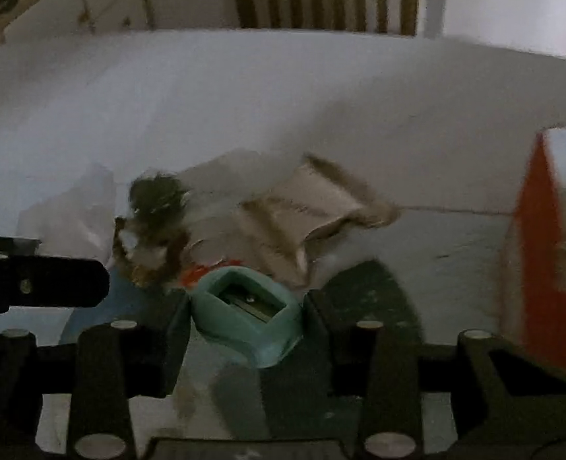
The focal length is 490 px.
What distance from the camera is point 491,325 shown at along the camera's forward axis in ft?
0.983

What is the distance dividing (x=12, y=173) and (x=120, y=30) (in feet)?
2.668

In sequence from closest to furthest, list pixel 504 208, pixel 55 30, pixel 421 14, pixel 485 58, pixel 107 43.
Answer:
pixel 504 208, pixel 485 58, pixel 107 43, pixel 55 30, pixel 421 14

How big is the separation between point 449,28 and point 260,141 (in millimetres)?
979

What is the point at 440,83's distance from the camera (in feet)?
1.602

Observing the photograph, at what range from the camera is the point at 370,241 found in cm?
35.7

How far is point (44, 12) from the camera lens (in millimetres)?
817

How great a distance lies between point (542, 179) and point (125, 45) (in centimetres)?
55.9

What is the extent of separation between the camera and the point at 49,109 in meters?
0.522

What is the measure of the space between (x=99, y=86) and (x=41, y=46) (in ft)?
0.703

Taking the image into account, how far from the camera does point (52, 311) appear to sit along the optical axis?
332 mm

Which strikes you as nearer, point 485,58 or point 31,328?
point 31,328

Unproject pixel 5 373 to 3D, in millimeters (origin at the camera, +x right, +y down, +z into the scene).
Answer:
(-47, 26, 73)

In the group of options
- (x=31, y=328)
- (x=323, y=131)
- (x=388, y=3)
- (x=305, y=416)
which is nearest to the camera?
(x=305, y=416)

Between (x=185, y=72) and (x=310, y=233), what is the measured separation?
1.049 ft

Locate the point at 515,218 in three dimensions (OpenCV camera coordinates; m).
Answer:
(0.156, -0.005, 0.305)

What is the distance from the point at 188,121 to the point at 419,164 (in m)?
0.227

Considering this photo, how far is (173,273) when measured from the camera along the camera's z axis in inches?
13.44

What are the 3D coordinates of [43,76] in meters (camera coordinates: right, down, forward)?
(-0.320, -0.202, 0.584)

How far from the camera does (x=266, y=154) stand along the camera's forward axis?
0.433 meters

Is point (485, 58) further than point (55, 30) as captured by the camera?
No

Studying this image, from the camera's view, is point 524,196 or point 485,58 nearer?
point 524,196

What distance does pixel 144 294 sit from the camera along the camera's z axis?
336mm
